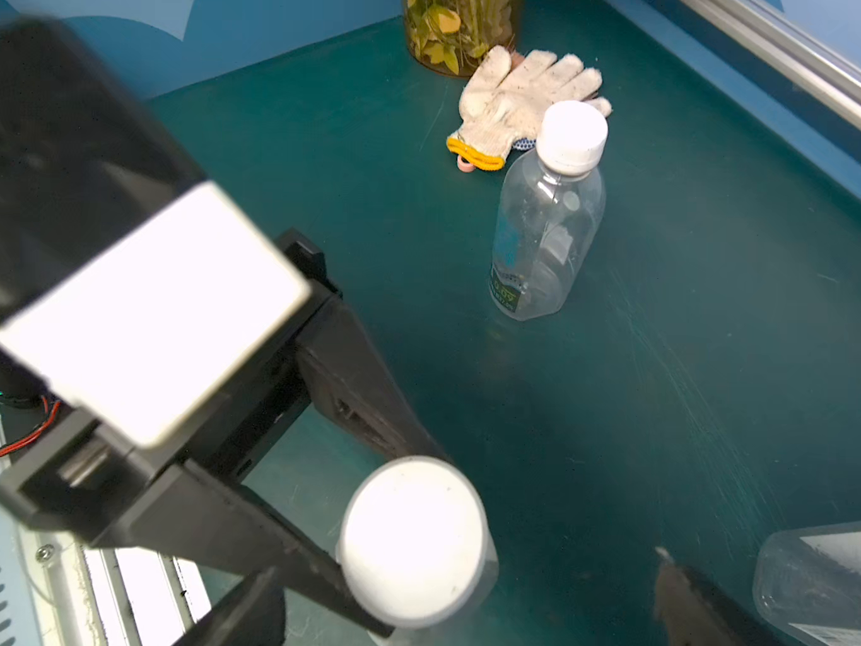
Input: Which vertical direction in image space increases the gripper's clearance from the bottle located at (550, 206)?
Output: down
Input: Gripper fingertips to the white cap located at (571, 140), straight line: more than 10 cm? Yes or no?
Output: Yes
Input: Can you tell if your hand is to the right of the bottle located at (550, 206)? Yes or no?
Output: No
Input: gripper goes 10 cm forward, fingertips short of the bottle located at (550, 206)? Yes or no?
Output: Yes
